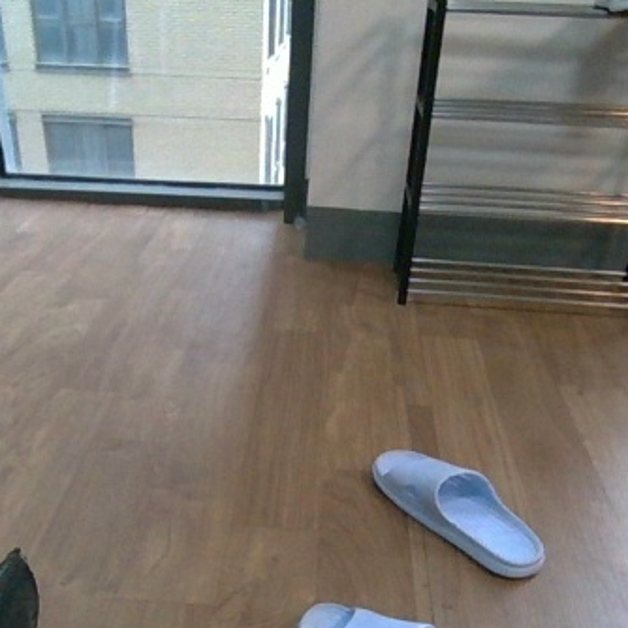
How far back from the lens is the pale blue slipper at pixel column 450, row 499? 873 mm
Please tell me how long the pale blue slipper at pixel column 450, row 499 is. 226 mm
190 mm of clearance, enough for the pale blue slipper at pixel column 450, row 499? yes
